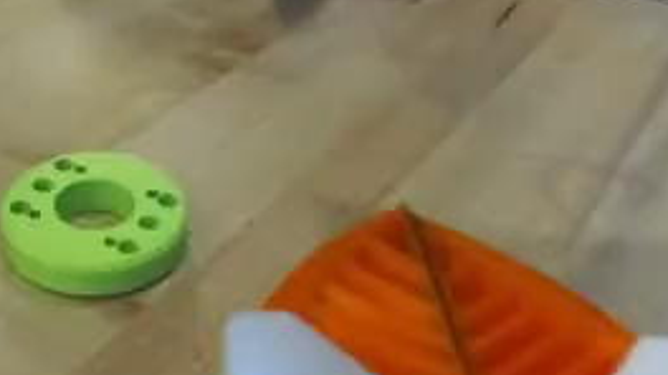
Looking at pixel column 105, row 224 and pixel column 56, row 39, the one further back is pixel column 56, row 39.
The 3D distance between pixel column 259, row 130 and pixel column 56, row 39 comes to 16.0 cm.
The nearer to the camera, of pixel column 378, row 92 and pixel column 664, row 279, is pixel column 664, row 279.
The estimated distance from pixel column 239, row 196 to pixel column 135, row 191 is 6.3 cm.
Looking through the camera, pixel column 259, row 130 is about 52.5 cm away.
